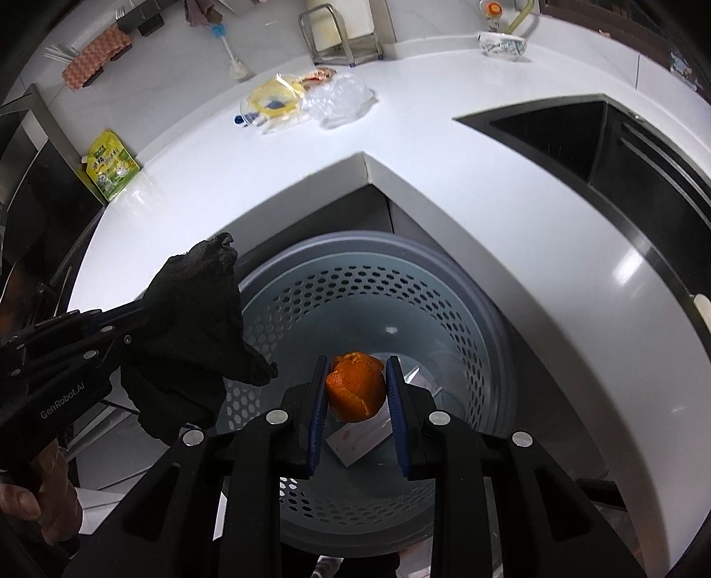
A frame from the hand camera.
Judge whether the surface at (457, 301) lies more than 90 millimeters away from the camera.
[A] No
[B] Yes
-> [B] Yes
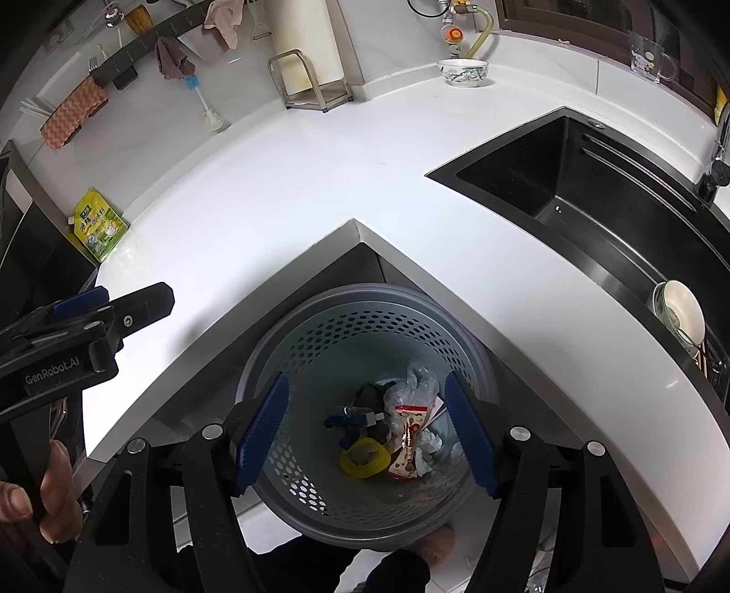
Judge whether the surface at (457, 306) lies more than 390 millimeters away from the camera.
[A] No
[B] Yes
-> [A] No
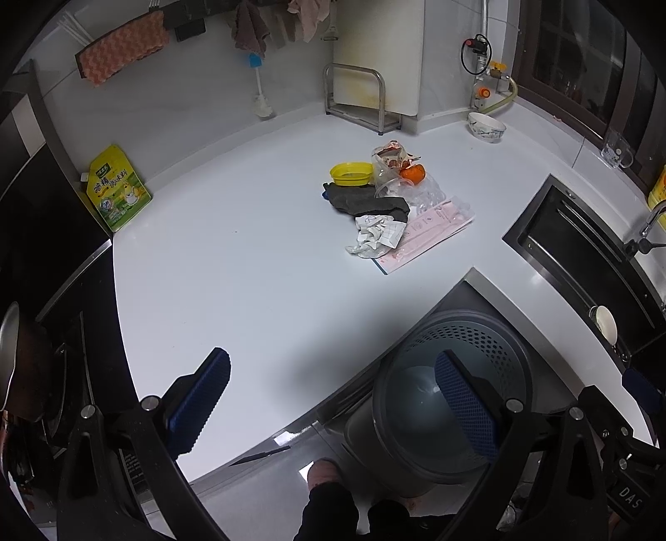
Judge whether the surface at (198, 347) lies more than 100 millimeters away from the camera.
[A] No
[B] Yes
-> [B] Yes
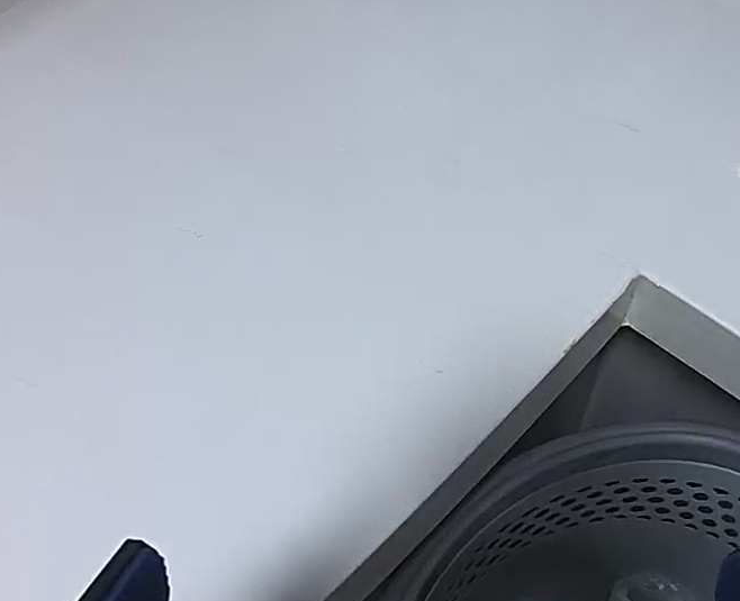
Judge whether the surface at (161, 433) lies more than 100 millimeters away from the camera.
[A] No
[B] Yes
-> [B] Yes
